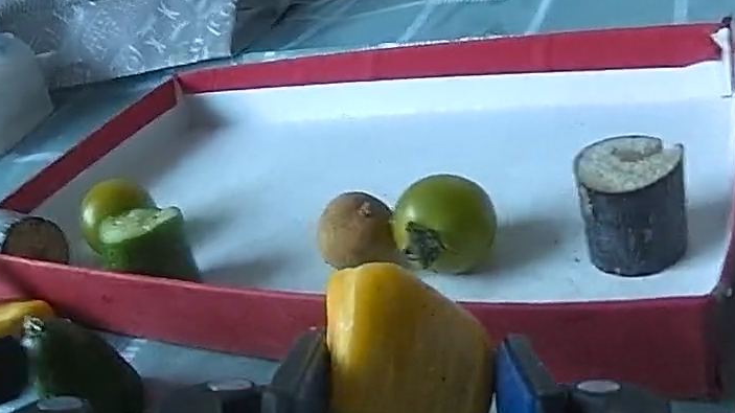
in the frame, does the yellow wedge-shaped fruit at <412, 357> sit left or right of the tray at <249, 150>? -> right
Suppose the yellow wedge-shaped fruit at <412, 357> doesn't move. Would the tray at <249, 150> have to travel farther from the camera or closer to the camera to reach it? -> closer
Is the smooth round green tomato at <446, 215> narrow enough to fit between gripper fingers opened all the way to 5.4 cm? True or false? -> true
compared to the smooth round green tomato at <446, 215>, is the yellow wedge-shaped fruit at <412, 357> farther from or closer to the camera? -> closer
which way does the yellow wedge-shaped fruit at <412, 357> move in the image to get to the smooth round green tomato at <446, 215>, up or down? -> up
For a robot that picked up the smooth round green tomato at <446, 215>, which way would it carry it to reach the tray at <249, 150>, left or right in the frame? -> left
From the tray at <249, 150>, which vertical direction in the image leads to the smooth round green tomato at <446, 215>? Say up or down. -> down
